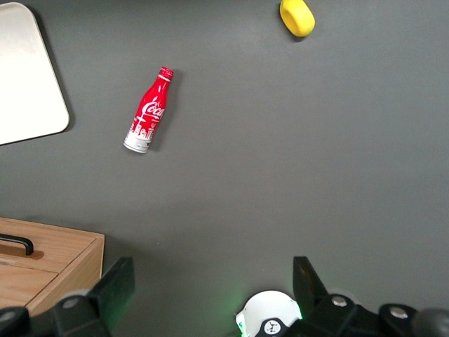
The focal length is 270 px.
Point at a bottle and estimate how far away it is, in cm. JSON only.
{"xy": [151, 107], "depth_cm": 56.2}
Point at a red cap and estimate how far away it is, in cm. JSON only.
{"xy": [167, 73], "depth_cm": 55.6}
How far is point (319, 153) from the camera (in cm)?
64.2
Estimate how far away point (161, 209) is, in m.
0.67
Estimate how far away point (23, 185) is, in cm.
64.7
